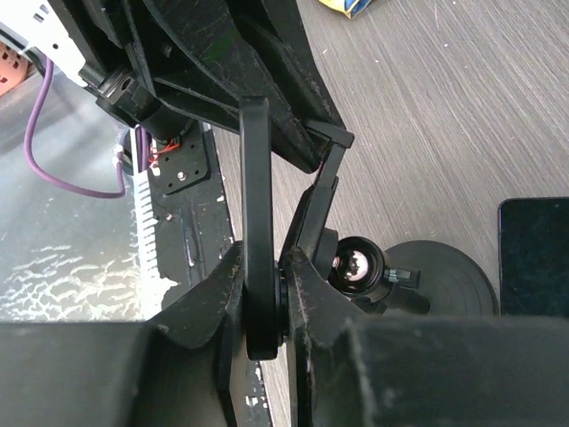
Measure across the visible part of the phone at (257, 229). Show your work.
True size ≈ 6.6 cm
Endpoints: (250, 97), (264, 359)
Apparent size = √((264 - 250)² + (359 - 97)²) = 262 px
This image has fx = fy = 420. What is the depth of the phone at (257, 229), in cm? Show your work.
Distance = focal length · true size / apparent size = 420 · 6.6 / 262 = 10.6 cm
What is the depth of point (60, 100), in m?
0.712
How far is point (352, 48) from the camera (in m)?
0.489
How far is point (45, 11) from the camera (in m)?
0.380
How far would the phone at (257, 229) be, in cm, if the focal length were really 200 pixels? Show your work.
Distance = focal length · true size / apparent size = 200 · 6.6 / 262 = 5.0 cm
